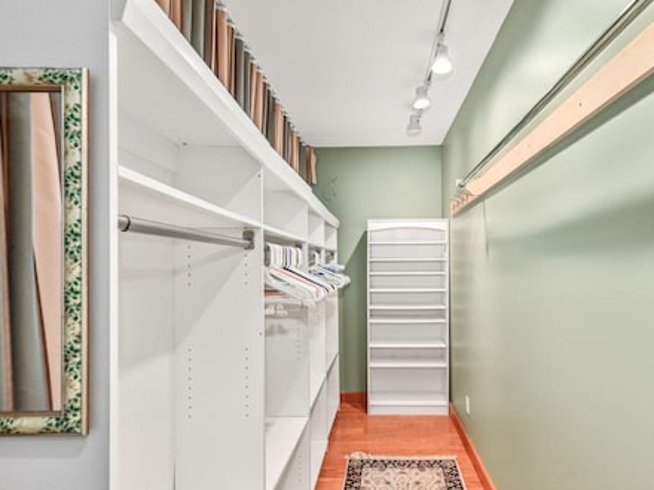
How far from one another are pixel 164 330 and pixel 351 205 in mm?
3211

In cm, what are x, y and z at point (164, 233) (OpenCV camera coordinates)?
(-39, -2, 109)

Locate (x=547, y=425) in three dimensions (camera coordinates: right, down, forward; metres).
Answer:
(0.88, 0.71, 1.55)

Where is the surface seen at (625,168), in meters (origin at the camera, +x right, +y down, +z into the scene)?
(0.81, -0.21, 1.06)

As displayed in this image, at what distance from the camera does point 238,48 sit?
238cm

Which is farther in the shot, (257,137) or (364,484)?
(364,484)

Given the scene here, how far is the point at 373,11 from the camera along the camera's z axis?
6.90 feet

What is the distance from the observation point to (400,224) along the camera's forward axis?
3.95 metres

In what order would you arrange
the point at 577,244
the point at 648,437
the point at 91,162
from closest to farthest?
the point at 91,162
the point at 648,437
the point at 577,244

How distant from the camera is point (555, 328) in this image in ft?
4.95

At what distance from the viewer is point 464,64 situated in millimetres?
2642

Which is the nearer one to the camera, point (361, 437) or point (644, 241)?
point (644, 241)

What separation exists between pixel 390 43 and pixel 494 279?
1466 mm

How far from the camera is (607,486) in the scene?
112cm

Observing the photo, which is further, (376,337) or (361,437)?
(376,337)

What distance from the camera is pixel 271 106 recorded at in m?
3.09

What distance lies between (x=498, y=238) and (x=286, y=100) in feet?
6.36

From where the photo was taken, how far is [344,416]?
12.8ft

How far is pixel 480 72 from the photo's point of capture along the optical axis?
268cm

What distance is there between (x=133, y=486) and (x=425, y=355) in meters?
3.17

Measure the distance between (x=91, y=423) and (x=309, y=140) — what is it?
3.82 metres

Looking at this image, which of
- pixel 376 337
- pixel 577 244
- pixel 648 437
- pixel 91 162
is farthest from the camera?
pixel 376 337

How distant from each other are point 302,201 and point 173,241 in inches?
47.2
